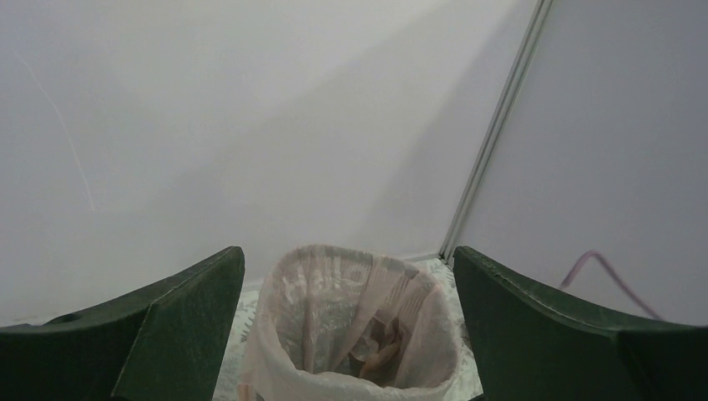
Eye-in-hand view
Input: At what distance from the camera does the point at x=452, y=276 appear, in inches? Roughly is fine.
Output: 43 inches
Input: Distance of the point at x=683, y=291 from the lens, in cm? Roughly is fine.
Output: 71 centimetres
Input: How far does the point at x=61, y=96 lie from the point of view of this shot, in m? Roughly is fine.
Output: 0.53 metres
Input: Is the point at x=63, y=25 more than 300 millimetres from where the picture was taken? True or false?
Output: true
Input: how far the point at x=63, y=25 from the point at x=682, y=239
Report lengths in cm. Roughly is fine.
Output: 112 centimetres
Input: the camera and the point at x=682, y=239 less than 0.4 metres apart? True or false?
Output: false
